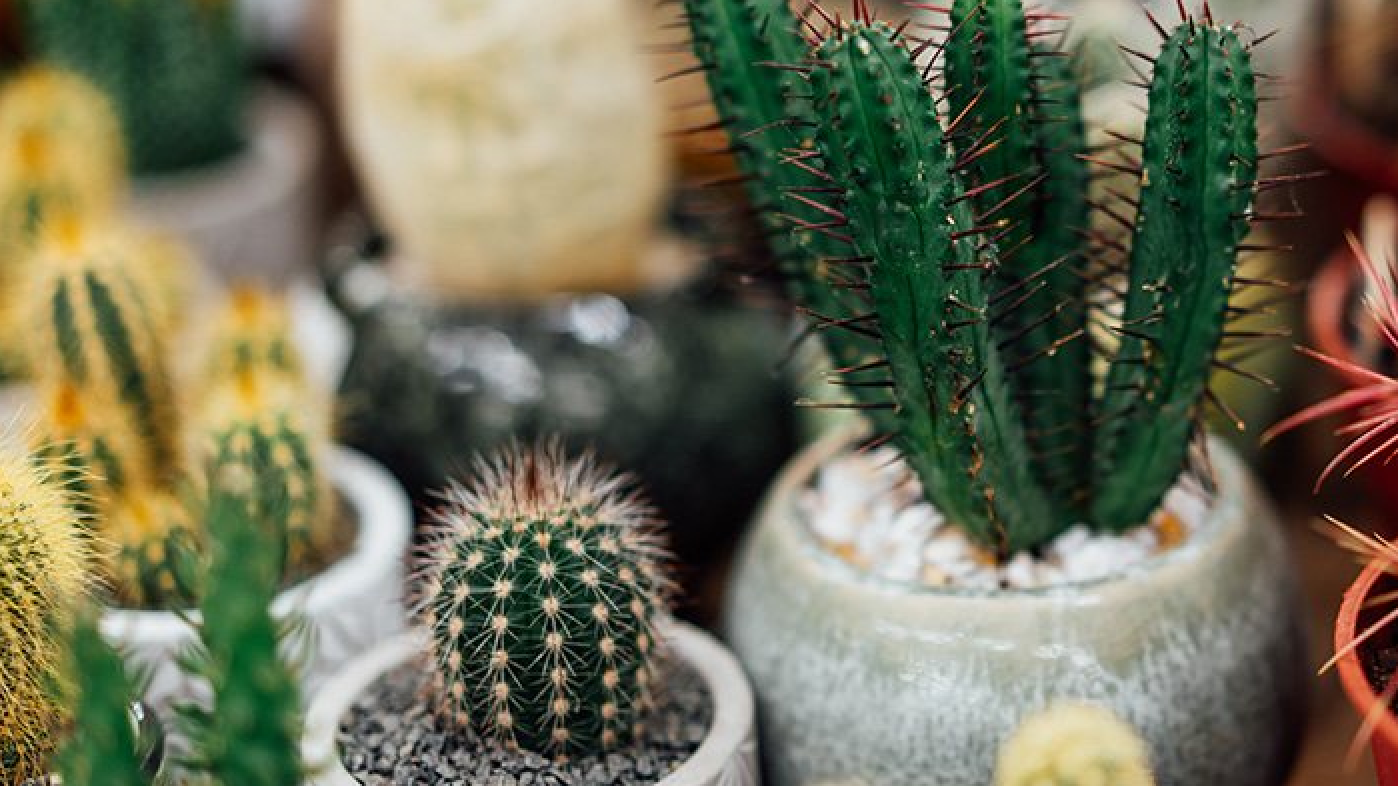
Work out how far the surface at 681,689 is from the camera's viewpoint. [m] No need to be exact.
About 0.49 meters from the camera.
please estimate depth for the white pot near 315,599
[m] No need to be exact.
0.51 meters, roughly.
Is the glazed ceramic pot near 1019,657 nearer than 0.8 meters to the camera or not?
yes
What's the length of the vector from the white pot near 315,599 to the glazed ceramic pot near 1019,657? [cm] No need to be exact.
The distance is about 14 centimeters.
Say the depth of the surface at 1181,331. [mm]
That's 460 millimeters.
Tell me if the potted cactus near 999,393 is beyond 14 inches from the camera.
yes
